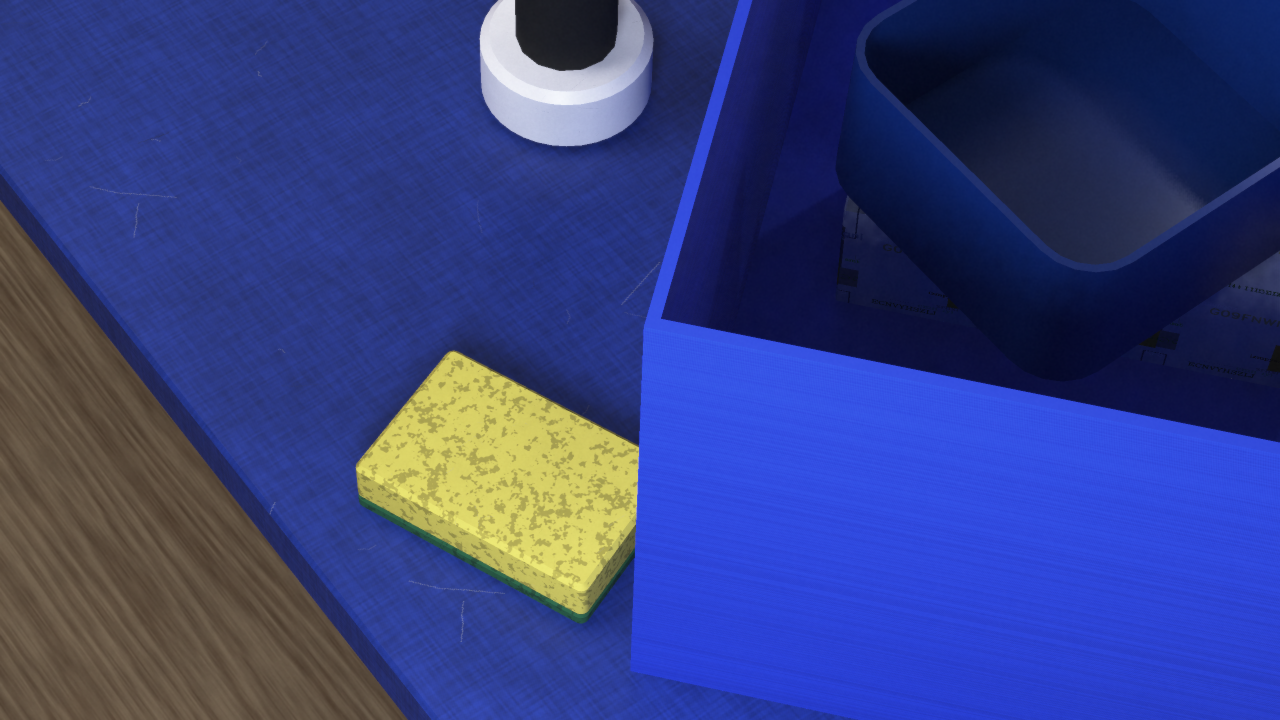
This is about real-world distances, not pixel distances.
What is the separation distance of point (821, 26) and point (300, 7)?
0.765ft

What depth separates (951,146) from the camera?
118.9 centimetres

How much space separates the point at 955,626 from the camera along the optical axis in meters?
1.07

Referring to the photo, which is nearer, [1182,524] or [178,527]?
[1182,524]

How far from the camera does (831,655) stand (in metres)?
1.11

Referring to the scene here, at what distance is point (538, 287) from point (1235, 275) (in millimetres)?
289

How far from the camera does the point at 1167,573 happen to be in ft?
3.33

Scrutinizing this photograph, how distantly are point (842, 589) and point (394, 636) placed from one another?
0.621ft

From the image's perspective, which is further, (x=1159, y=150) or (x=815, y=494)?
(x=1159, y=150)

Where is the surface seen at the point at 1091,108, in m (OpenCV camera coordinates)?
(0.181, -0.101, 1.204)

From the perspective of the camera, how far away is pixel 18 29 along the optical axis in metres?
1.33

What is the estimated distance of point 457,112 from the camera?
1312 millimetres

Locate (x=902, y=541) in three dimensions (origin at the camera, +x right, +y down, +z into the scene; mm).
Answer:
(90, 63, 1035)

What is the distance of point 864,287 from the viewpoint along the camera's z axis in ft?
4.06

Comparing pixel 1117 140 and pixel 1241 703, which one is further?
pixel 1117 140

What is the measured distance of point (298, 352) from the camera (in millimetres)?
1233

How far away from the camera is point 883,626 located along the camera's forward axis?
1.08 metres

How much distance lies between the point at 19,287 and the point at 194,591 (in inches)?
12.96

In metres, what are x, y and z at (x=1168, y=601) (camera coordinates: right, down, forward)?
(0.181, 0.083, 1.027)

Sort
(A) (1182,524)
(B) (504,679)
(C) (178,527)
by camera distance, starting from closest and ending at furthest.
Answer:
1. (A) (1182,524)
2. (B) (504,679)
3. (C) (178,527)

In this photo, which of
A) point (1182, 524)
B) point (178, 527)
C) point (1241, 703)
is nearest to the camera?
point (1182, 524)

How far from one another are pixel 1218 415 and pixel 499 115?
1.090 ft

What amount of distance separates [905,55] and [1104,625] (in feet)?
0.82
